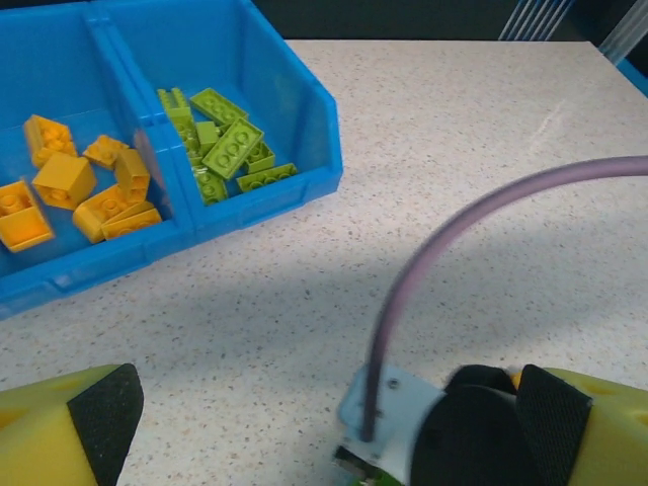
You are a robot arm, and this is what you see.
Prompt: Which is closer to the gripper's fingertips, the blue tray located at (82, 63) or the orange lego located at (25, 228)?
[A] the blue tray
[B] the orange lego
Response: B

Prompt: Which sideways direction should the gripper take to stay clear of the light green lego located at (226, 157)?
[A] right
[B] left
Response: A

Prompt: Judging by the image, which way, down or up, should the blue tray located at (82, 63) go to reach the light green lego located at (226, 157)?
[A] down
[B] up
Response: A

